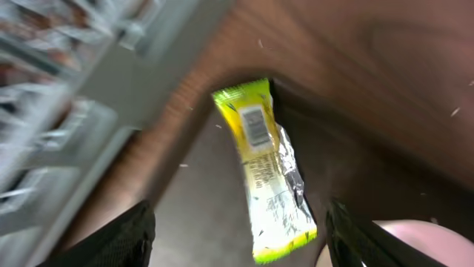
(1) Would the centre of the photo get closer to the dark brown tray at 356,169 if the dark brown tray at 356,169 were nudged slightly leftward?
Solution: yes
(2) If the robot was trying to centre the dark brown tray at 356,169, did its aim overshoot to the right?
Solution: no
